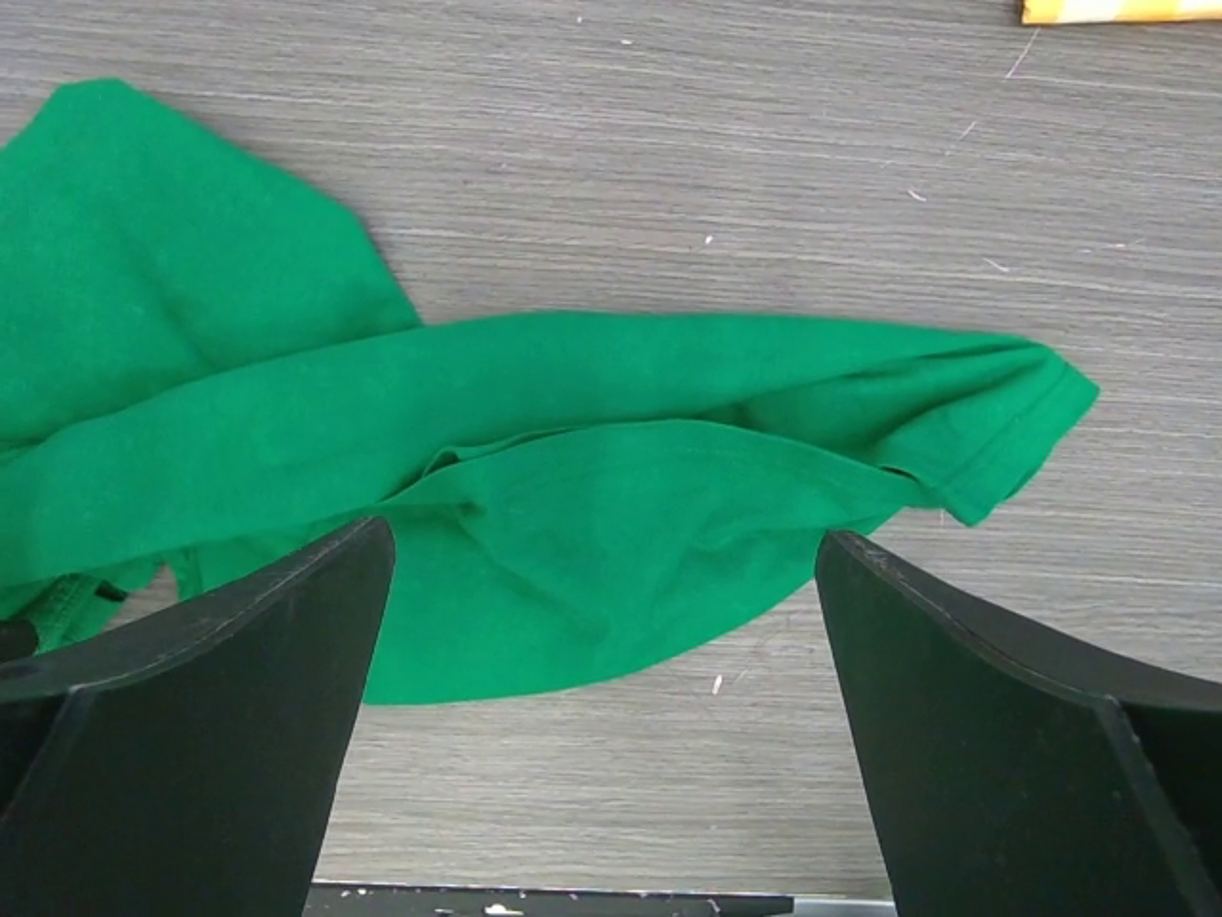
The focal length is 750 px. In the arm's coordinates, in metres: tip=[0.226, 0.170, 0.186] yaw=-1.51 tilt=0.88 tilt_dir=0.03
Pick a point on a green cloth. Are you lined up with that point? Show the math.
Green cloth: pixel (604, 488)
Going straight down, the gripper lands at: (591, 502)
Error right in the image ≈ 0.004 m
Error up in the image ≈ 0.006 m
Image right, in the arm's axes = (cos(yaw), sin(yaw)) = (cos(-1.51), sin(-1.51)) = (0.061, -0.998)
Image up, in the arm's axes = (-sin(yaw), cos(yaw)) = (0.998, 0.061)
Move = error right * image right + error up * image up = 0.004 * (0.061, -0.998) + 0.006 * (0.998, 0.061) = (0.006, -0.004) m
Goal = tip + move = (0.226, 0.170) + (0.006, -0.004) = (0.232, 0.166) m
Distance to move = sqrt(0.006^2 + (-0.004)^2) = 0.007 m
Lined up (within 0.02 m)? 0.007 < 0.02, so yes
